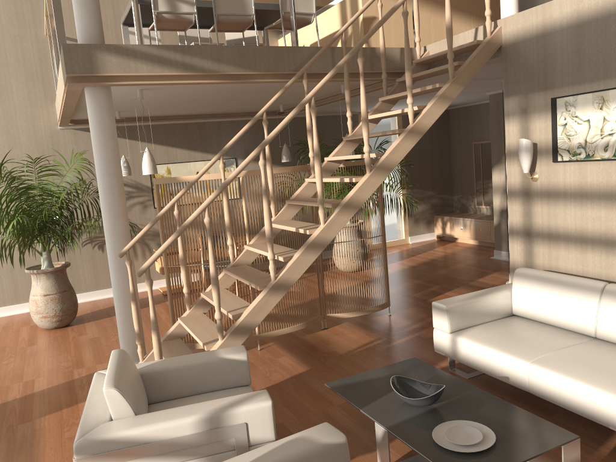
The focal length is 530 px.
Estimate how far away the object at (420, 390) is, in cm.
296.7
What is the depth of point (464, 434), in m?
2.561
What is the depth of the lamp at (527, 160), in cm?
426.0
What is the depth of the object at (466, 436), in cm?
257.1
